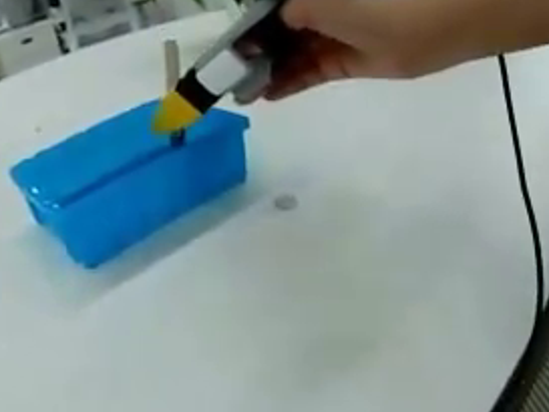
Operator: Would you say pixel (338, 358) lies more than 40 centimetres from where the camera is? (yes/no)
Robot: No
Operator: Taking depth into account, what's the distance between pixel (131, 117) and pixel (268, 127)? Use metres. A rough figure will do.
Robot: 0.14 metres
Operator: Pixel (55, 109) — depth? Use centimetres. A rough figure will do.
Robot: 58 centimetres
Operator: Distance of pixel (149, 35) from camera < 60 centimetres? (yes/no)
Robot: No
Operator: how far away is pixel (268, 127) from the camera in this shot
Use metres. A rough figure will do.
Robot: 0.44 metres
